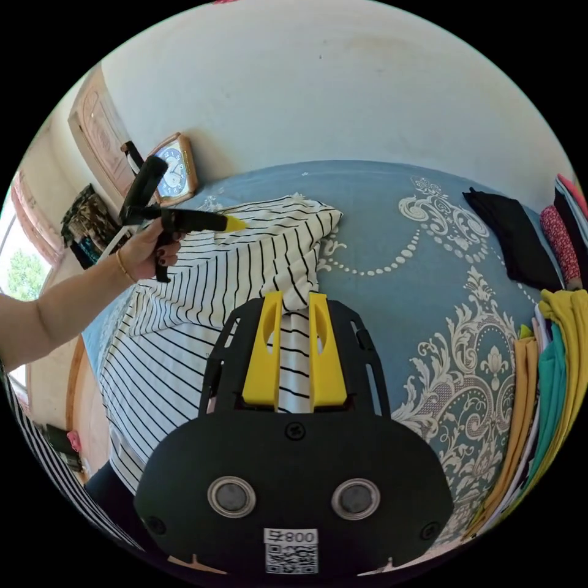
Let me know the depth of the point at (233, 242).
15.7 inches
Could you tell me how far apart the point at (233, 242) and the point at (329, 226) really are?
9.3 inches
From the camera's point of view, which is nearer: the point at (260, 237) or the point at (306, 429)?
the point at (306, 429)
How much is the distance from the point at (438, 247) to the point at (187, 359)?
20.8 inches
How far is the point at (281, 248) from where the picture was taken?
13.3 inches
